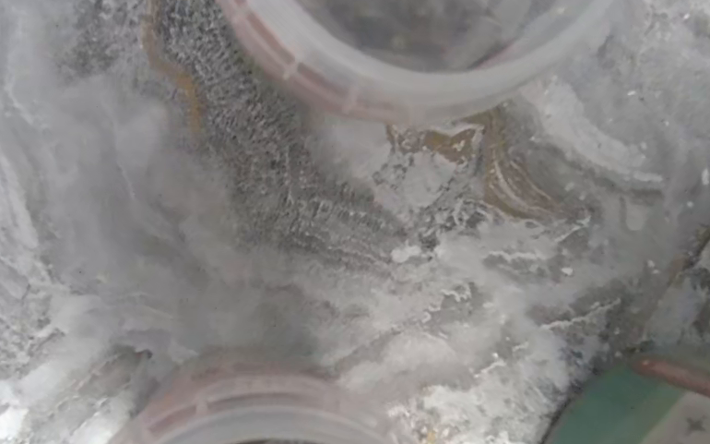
What's the camera depth reading for pixel (x=622, y=244)? Report lengths in cm. Answer: 18.1 centimetres.
the depth at pixel (x=245, y=341)? Report lengths in cm. Answer: 15.4 centimetres.
Estimate the camera's range to pixel (x=469, y=237). Report lengths in cm. Answer: 16.9 centimetres.
Can you estimate how far pixel (x=594, y=327) is from pixel (x=63, y=415)? Report lengths in cm. Answer: 14.3 centimetres.
Range to pixel (x=594, y=327)? Report lengths in cm. Answer: 17.9 centimetres.
What's the camera depth reading for pixel (x=395, y=336)? Report lengths in cm. Answer: 16.5 centimetres.
What is the true 3D distance from pixel (x=469, y=237) to pixel (x=622, y=244)? Report lengths in cm. Answer: 4.3 centimetres.
Camera distance of pixel (x=63, y=415)? Report lengths in cm. Answer: 14.2 centimetres.
